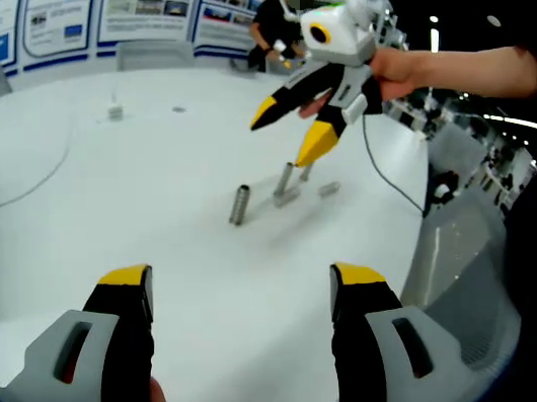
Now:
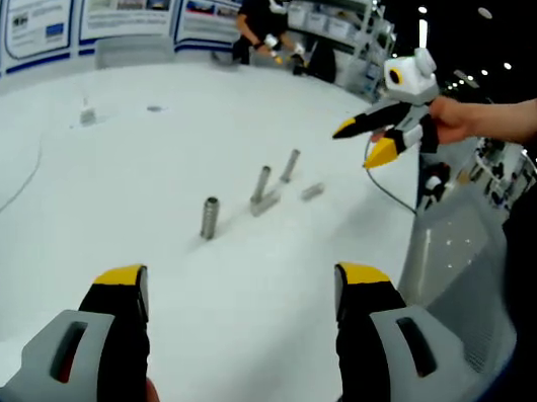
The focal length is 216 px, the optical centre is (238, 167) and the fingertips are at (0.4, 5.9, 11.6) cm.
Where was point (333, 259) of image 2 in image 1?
[336, 258]
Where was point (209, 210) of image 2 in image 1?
[241, 196]
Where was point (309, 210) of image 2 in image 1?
[326, 206]
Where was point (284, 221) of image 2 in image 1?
[304, 215]
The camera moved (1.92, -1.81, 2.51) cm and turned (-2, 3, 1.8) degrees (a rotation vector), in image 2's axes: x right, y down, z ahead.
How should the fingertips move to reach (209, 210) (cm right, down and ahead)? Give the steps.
Match in image 1: (241, 196)
Lens distortion: small
With the camera's turn undone = (241, 196) rotated by (2, -3, -1.8) degrees = (230, 188)
Parallax in y = 188 − 210 = -22 px
Pixels from centre = 188 − 167 = 21 px
Depth = (focal length × move down − pixels from centre × move ahead) ÷ parallax = (216 × (-1.81) − 21 × 2.51) ÷ (-22) = (-390.96 − 52.71) ÷ (-22) = -443.67 ÷ (-22) = 20.2 cm
Right of the camera = (x − centre x) × depth ÷ focal length = (209 − 238) × 20.2 ÷ 216 = -2.7 cm
Down from the camera = (y − centre y) × depth ÷ focal length = (210 − 167) × 20.2 ÷ 216 = 4.0 cm
Offset = (right, down, depth) − fingertips = (-2.7, 4.0, 20.2) − (0.4, 5.9, 11.6) = (-3.1, -1.9, 8.6) cm
Between the fingers? no
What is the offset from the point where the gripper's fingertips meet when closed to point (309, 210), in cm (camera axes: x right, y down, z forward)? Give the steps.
Match in image 1: (326, 206)
Lens distortion: small
With the camera's turn undone = (326, 206) rotated by (2, -3, -1.8) degrees = (314, 195)
Parallax in y = 195 − 210 = -15 px
Pixels from centre = 195 − 167 = 28 px
Depth = (focal length × move down − pixels from centre × move ahead) ÷ parallax = (216 × (-1.81) − 28 × 2.51) ÷ (-15) = (-390.96 − 70.28) ÷ (-15) = -461.24 ÷ (-15) = 30.7 cm
Right of the camera ≈ 10.7 cm
Down from the camera ≈ 6.5 cm
Offset = (right, down, depth) − fingertips = (10.7, 6.5, 30.7) − (0.4, 5.9, 11.6) = (10.3, 0.6, 19.1) cm
Between the fingers? no
